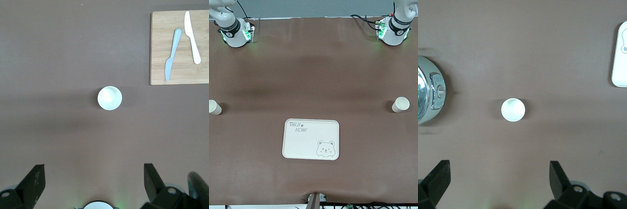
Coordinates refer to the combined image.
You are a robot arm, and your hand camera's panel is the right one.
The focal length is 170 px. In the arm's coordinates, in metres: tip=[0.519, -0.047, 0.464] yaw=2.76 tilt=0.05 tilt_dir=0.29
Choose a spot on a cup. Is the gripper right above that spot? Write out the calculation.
Cup: pixel (513, 109)
Where the gripper would land: (512, 111)
Offset right in the picture ≈ 0.004 m
Offset up in the picture ≈ 0.005 m
Picture right, in the arm's axes = (cos(yaw), sin(yaw)) = (cos(2.76), sin(2.76)) = (-0.928, 0.372)
Picture up, in the arm's axes = (-sin(yaw), cos(yaw)) = (-0.372, -0.928)
Move = offset right * picture right + offset up * picture up = 0.004 * (-0.928, 0.372) + 0.005 * (-0.372, -0.928) = (-0.006, -0.003) m
Target = tip + move = (0.519, -0.047) + (-0.006, -0.003) = (0.513, -0.050) m
Distance to move = sqrt((-0.006)^2 + (-0.003)^2) = 0.007 m
Lined up (within 0.02 m)? 0.007 < 0.02, so yes
